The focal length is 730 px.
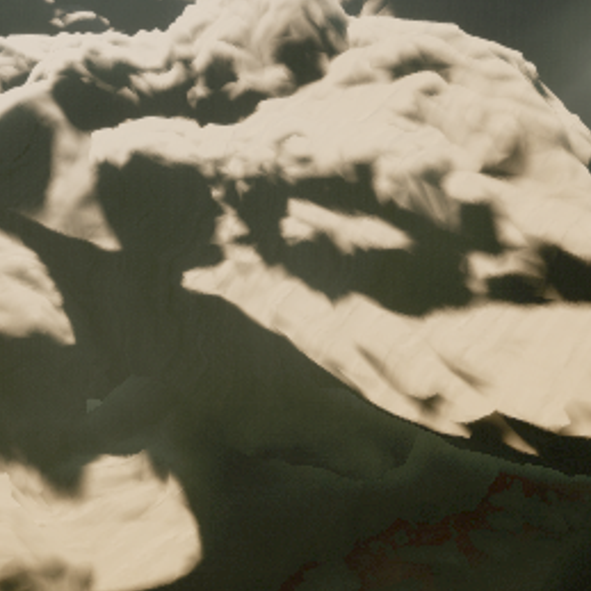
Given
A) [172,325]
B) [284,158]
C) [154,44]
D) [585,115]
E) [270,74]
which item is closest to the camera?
[284,158]

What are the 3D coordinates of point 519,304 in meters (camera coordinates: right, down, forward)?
(8.45, 0.52, 28.40)

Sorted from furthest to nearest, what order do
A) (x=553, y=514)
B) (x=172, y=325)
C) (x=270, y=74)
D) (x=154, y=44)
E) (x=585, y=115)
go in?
1. (x=585, y=115)
2. (x=553, y=514)
3. (x=154, y=44)
4. (x=270, y=74)
5. (x=172, y=325)

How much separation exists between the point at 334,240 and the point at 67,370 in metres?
13.5

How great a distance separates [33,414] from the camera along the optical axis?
98.8 ft

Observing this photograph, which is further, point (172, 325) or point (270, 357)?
point (172, 325)

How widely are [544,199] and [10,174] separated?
993 inches

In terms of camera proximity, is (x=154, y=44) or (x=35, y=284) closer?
(x=35, y=284)

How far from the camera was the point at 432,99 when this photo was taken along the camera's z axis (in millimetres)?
35266

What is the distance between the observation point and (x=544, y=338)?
26806 mm

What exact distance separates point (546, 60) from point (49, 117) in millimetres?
51956

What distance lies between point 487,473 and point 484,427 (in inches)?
911

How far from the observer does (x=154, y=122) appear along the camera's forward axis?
3883cm

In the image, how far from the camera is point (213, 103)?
40638 millimetres

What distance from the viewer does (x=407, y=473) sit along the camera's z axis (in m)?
39.3

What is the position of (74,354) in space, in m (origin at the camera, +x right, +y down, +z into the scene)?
(-10.16, 2.82, 32.96)

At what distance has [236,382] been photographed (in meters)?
33.8

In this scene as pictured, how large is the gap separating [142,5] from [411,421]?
192ft

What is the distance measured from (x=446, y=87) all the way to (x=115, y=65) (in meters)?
18.3

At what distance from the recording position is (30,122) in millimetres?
38607

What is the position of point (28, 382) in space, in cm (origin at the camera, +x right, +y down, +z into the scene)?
(-1144, 379, 3055)

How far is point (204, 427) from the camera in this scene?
109ft

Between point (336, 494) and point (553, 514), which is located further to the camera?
point (553, 514)
